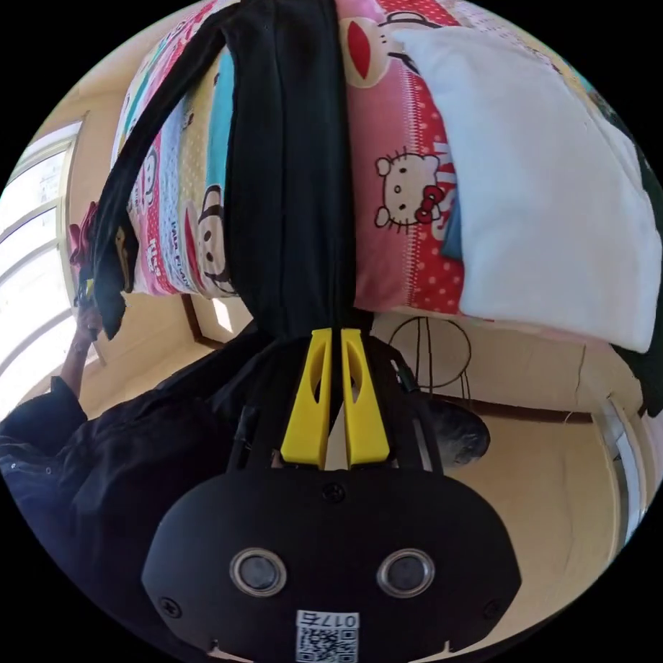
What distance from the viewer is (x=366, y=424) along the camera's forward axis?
0.222 ft

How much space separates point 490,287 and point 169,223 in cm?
57.9

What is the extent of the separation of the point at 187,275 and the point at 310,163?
0.38 metres

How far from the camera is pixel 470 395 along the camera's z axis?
3.298 ft

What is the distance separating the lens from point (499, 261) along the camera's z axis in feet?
0.41

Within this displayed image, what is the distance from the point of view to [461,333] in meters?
0.87

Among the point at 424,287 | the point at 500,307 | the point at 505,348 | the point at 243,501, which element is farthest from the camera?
the point at 505,348

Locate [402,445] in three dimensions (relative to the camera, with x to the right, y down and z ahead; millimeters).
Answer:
(24, 39, 60)

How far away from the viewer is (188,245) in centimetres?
33.5

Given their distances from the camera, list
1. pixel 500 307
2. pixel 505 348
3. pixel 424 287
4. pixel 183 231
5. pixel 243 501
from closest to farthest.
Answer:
pixel 243 501 < pixel 500 307 < pixel 424 287 < pixel 183 231 < pixel 505 348

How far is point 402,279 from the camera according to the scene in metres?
0.23

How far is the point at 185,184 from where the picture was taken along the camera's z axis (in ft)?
0.91

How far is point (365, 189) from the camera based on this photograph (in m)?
0.20

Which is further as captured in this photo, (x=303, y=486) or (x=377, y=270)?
(x=377, y=270)

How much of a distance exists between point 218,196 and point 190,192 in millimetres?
95

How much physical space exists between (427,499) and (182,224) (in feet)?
1.69

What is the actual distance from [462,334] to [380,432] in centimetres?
102.7

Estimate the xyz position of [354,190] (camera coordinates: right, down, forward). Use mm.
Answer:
(27, -163, 200)

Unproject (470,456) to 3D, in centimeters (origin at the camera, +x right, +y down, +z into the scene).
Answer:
(43.6, 38.5, 46.1)

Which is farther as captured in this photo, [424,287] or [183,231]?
[183,231]

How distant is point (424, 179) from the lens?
0.550 ft

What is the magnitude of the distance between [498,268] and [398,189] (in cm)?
13.3

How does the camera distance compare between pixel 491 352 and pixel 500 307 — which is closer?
pixel 500 307
